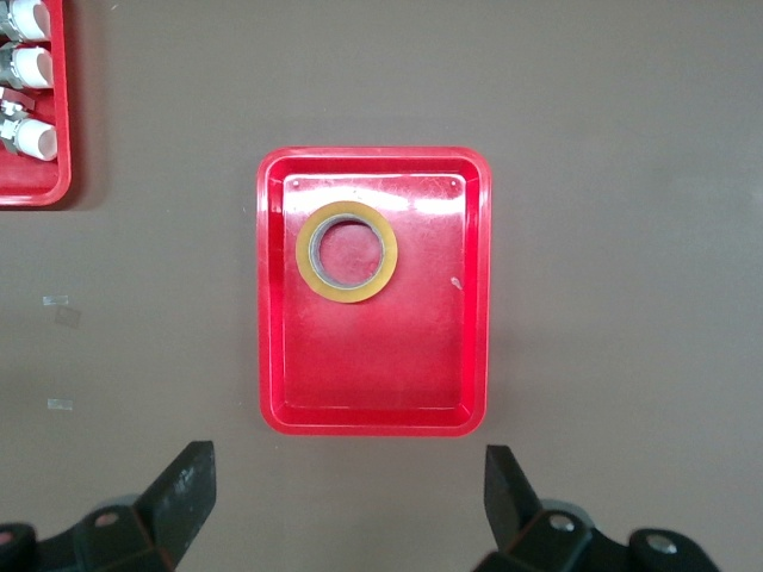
Move the jaws to point at the tape seen at (342, 211): how far each way? Answer: Left 3.1 centimeters, up 10.3 centimeters.
distance from camera to the tape seen at (342, 211)? Answer: About 50.0 centimeters.
What's the distance from the claw tips to the tray seen at (390, 362)? Answer: About 39.9 centimeters.
